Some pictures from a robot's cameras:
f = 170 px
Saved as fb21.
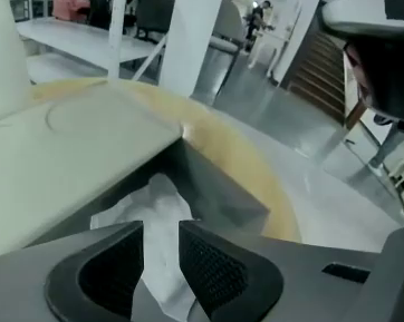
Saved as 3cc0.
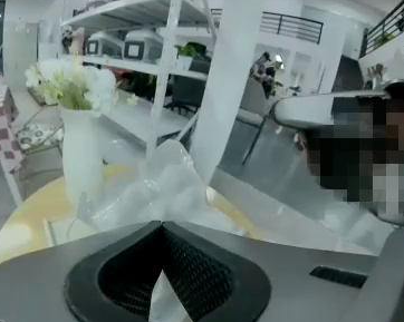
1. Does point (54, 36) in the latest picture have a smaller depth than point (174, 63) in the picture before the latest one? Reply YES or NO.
NO
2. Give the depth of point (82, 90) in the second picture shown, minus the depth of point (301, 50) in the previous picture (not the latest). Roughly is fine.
-202 cm
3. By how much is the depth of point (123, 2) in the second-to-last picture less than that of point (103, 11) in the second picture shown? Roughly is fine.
36 cm
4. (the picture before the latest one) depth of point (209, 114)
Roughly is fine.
38 cm
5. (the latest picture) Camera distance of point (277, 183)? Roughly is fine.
166 cm
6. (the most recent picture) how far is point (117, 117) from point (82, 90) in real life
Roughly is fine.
110 cm
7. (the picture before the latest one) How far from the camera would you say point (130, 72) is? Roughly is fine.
134 cm
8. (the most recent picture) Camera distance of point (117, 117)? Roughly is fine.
116 cm
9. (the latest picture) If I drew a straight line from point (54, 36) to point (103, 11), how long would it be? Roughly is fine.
411 cm
